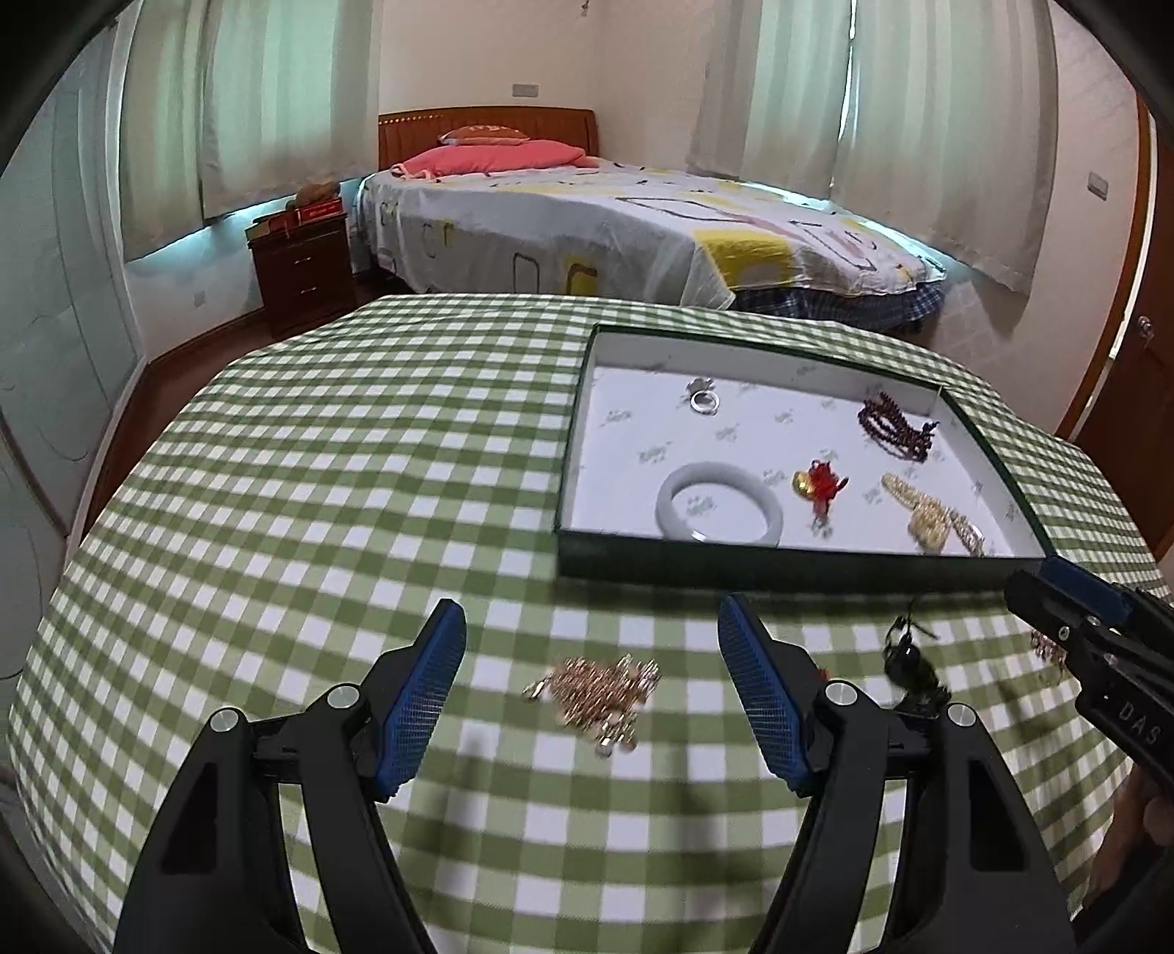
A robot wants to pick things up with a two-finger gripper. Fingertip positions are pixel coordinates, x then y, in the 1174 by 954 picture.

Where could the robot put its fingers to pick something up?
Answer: [[798, 520], [833, 465]]

